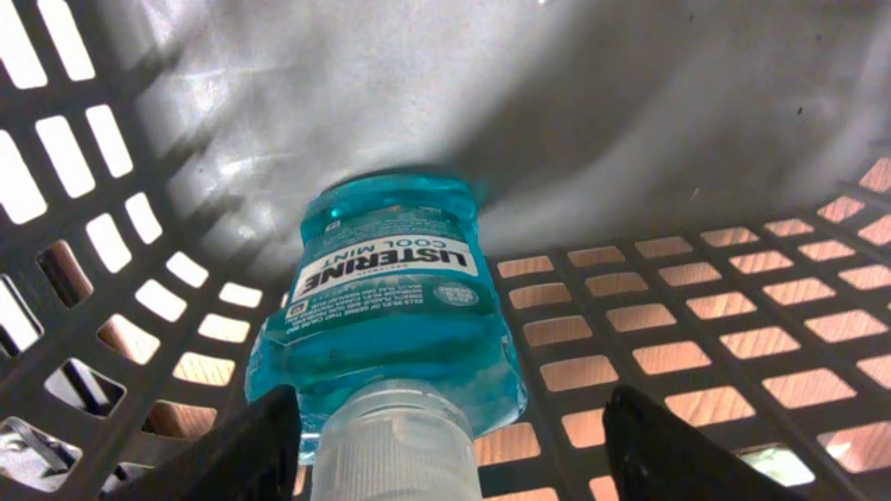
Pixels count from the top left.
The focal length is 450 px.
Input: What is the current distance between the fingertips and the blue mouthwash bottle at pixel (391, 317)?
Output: around 26 mm
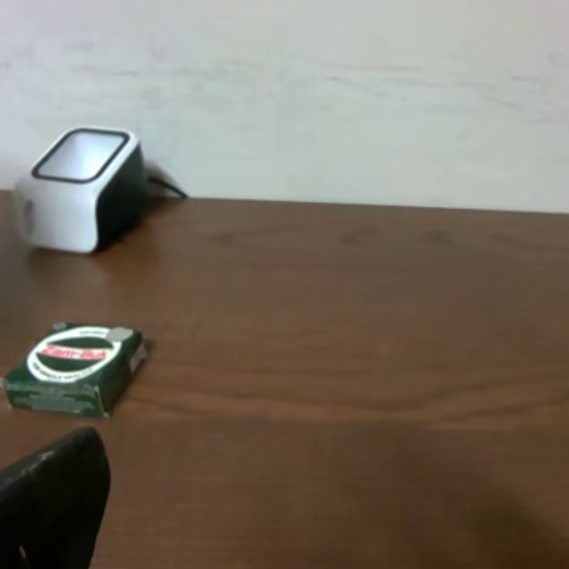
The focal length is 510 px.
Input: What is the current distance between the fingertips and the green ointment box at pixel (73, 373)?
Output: around 281 mm
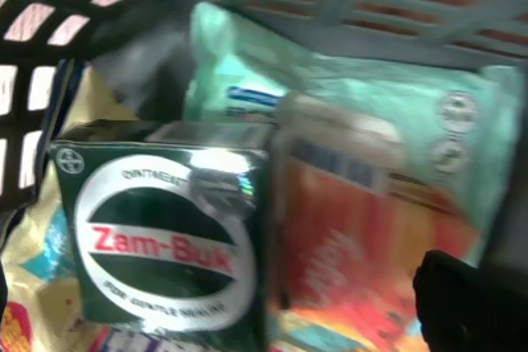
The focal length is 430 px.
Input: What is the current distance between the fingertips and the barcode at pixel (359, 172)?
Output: around 60 mm
